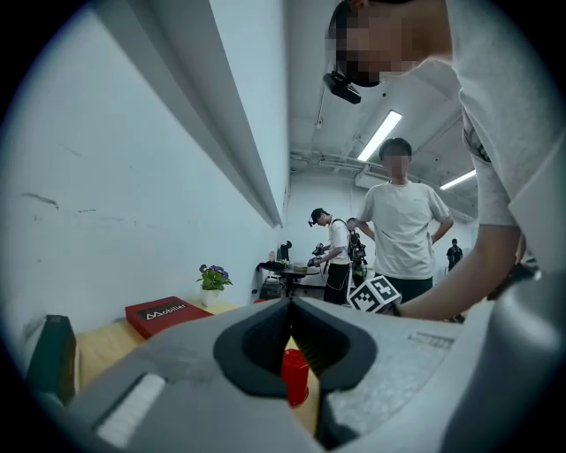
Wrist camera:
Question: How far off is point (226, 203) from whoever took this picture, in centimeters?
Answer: approximately 74.3 centimeters

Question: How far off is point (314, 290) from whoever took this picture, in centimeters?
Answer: approximately 310.2 centimeters

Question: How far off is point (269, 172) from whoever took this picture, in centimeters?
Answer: approximately 102.4 centimeters

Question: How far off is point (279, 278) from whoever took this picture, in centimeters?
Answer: approximately 230.1 centimeters

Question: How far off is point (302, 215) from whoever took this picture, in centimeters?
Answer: approximately 347.4 centimeters

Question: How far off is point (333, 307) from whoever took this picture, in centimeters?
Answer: approximately 8.4 centimeters

